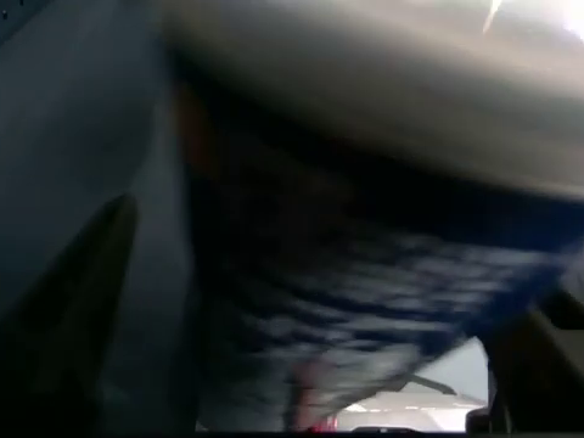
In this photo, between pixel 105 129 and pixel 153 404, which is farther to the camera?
pixel 105 129

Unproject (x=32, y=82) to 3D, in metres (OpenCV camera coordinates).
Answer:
(-0.202, -0.106, 0.292)

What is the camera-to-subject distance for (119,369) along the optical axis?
0.188m

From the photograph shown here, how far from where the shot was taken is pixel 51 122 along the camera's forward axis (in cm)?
27.0

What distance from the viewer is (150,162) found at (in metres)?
0.265

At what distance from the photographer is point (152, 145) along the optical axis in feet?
0.899

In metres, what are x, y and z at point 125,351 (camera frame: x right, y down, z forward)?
(-0.084, 0.067, 0.194)

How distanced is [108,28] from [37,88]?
10.0cm

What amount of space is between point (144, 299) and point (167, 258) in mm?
28

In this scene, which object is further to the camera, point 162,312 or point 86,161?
point 86,161

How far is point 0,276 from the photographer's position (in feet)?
0.657

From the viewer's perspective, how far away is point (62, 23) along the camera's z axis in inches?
13.53

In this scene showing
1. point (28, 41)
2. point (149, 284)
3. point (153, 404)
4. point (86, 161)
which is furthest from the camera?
point (28, 41)

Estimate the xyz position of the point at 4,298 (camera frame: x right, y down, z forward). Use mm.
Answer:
(-151, 42, 195)

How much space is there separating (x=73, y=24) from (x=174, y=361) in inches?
12.66

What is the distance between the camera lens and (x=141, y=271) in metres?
0.218

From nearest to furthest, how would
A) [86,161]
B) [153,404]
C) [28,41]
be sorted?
1. [153,404]
2. [86,161]
3. [28,41]

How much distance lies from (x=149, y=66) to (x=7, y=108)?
113mm

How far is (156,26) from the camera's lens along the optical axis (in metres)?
0.358

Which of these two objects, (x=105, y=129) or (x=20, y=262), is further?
(x=105, y=129)

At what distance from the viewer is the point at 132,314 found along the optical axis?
20.4cm

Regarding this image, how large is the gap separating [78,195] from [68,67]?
0.137 m

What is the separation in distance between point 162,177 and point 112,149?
4.3cm
